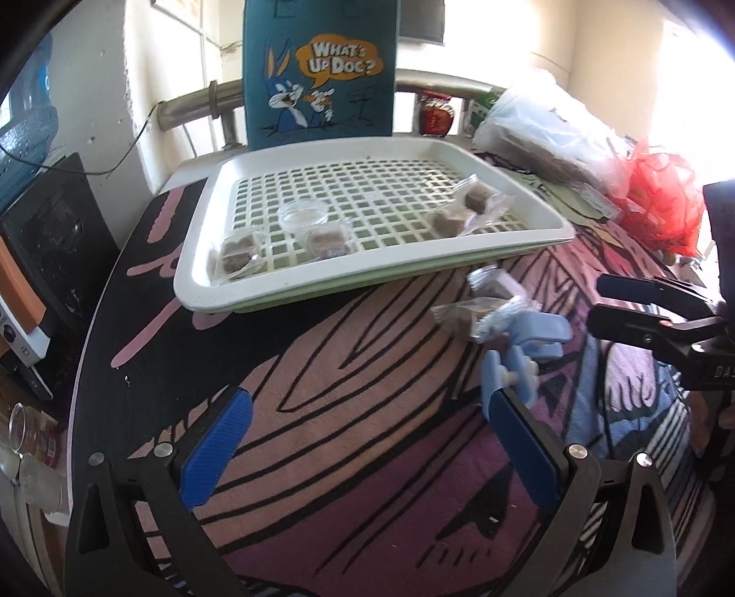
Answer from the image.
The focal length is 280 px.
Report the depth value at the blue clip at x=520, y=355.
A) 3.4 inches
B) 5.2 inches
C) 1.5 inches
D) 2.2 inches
B
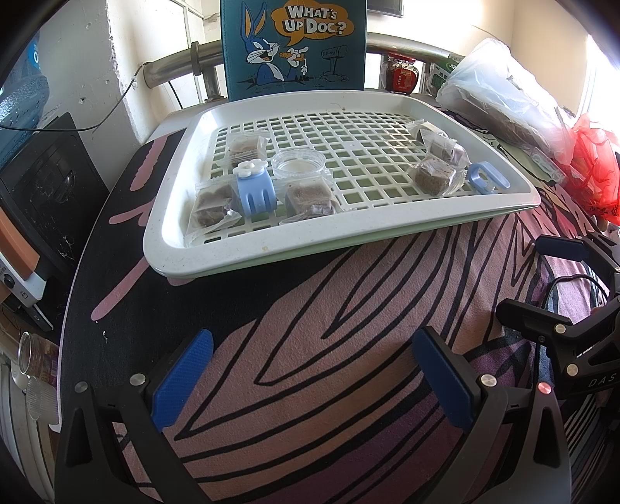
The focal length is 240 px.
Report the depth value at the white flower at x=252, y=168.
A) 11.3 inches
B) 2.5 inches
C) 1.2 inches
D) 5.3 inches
D
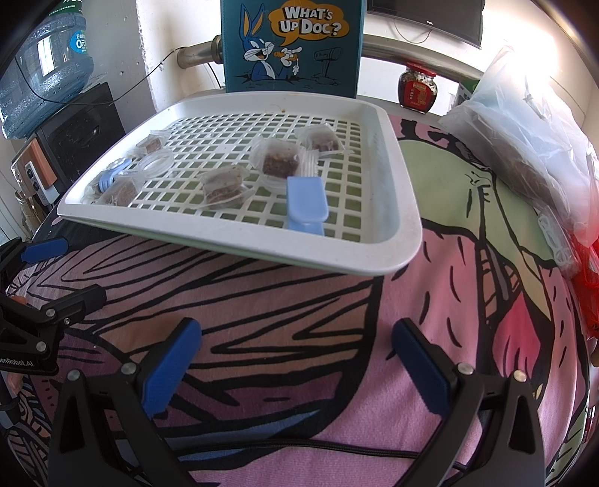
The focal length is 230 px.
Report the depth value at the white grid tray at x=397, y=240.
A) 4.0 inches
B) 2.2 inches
A
